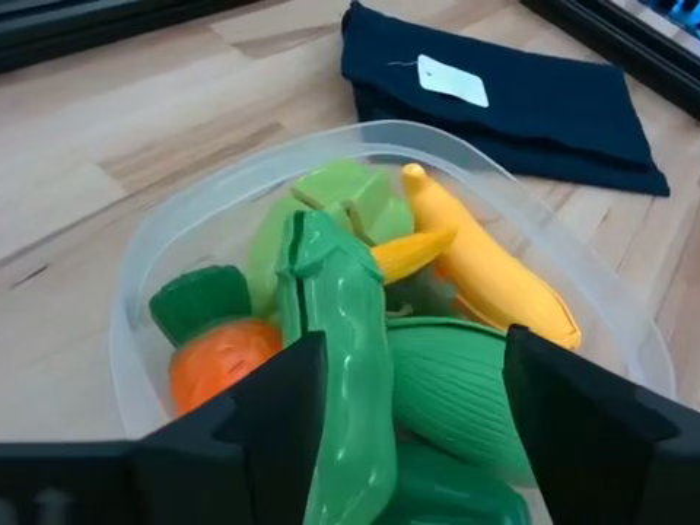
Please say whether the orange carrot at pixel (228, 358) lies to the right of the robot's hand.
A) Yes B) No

B)

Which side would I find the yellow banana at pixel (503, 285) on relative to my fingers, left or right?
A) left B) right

B)

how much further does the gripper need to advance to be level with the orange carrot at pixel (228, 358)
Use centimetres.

2.2cm

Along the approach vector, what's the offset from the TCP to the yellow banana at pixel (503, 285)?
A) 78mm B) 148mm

A)

